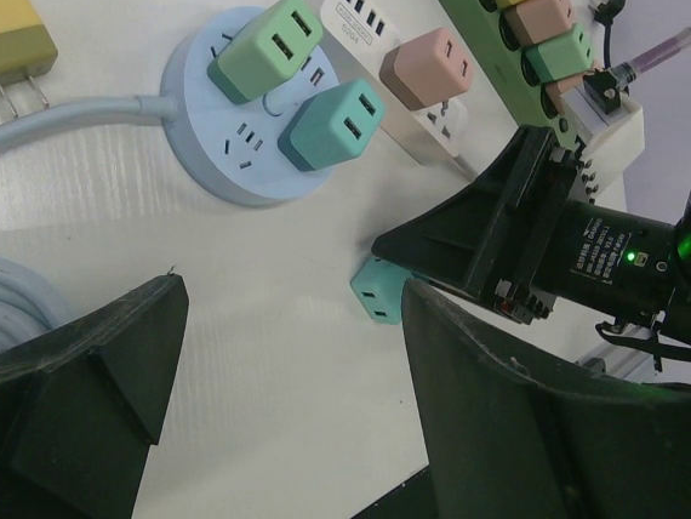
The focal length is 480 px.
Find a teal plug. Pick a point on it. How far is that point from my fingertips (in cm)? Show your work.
Where the fingertips would meet: at (293, 284), depth ≈ 15.0 cm
Teal plug: at (331, 130), depth ≈ 22.8 cm
Forward = object depth - fingertip depth = 22.8 - 15.0 = 7.8 cm
Right of the fingertips ≈ 1.6 cm
Down from the fingertips ≈ -6.5 cm
Straight-line distance = √(forward² + right² + down²) = √(7.8² + 1.6² + (-6.5)²) = 10.3 cm
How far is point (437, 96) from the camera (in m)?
0.309
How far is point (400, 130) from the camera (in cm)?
35.2
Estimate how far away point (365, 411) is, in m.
0.330
